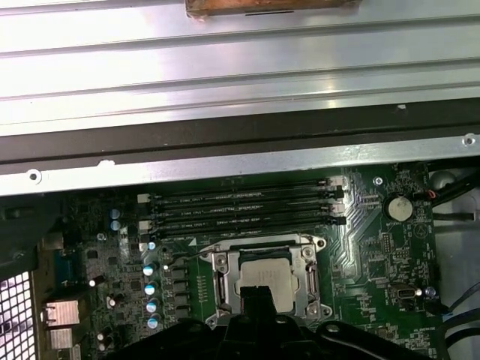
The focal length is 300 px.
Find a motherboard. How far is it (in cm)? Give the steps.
Pixel: (339, 240)
Edge pixels: (54, 262), (435, 260)
Size in the image = √((435 − 54)² + (262 − 260)²) = 381 px
True size ≈ 30.5 cm
Depth = focal length × true size / size in the image = 300 × 30.5 / 381 = 24.0 cm
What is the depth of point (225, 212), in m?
0.239
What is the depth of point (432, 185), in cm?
25.9
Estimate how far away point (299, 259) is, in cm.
23.4
